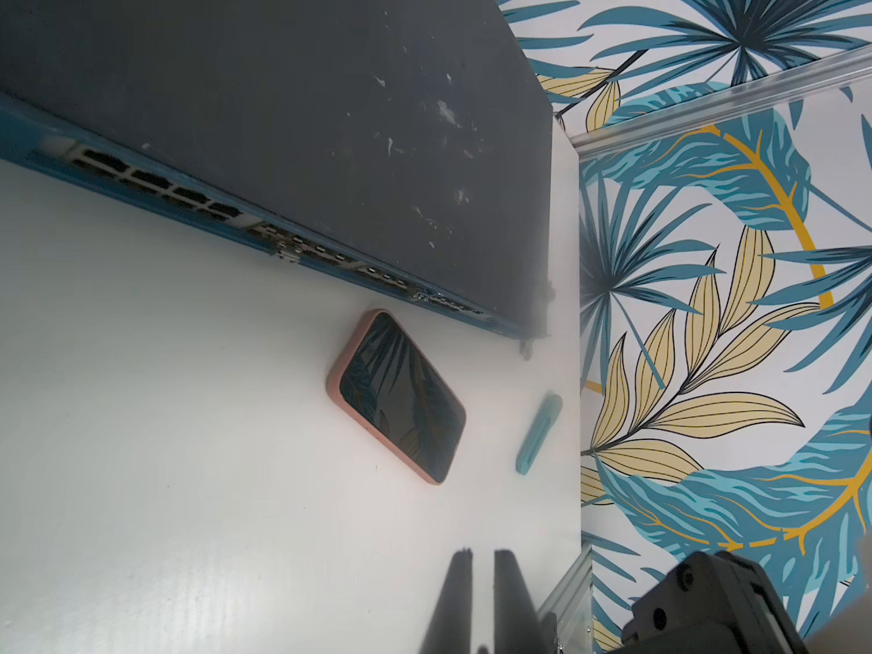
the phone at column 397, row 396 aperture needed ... 3.0 inches
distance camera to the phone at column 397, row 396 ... 11.7 inches
